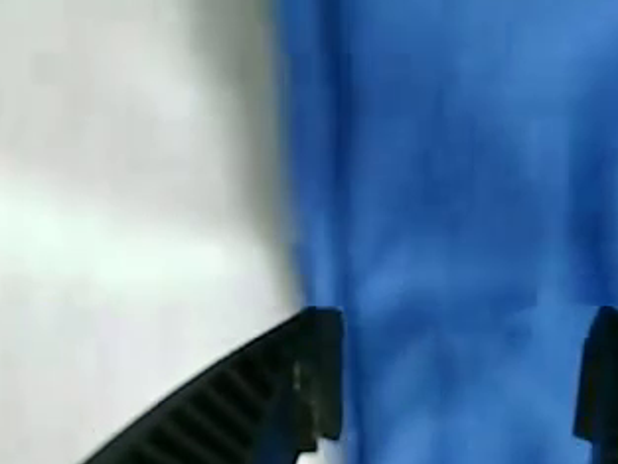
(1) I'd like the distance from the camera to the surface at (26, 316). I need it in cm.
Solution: 16.1 centimetres
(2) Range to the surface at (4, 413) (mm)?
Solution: 173 millimetres
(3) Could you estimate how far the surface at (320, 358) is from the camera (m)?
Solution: 0.124 metres
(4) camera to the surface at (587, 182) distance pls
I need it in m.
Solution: 0.129 metres
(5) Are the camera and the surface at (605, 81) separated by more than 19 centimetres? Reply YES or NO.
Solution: NO
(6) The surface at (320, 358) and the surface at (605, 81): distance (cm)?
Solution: 5.6 centimetres
